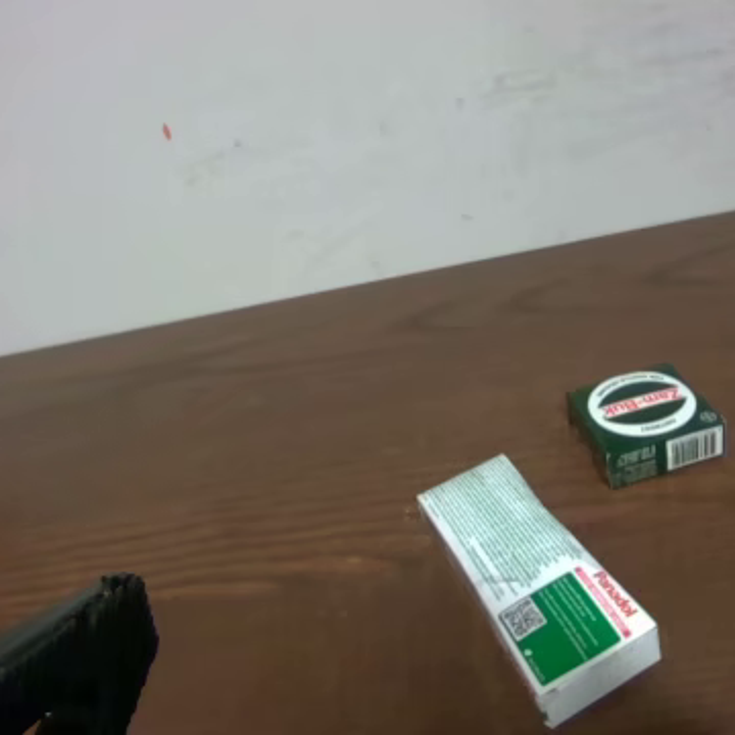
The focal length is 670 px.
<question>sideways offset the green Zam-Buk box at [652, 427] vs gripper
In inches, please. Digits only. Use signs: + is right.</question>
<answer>4.0</answer>
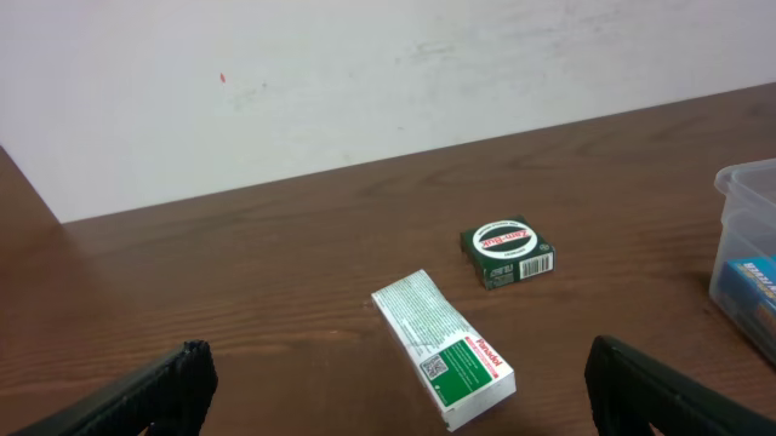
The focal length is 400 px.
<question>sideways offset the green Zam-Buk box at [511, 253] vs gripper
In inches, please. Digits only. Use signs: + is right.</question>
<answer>4.0</answer>
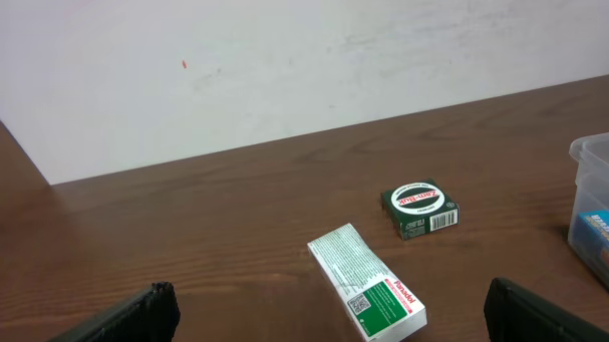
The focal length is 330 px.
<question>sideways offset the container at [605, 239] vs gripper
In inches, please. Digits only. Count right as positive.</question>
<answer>8.5</answer>
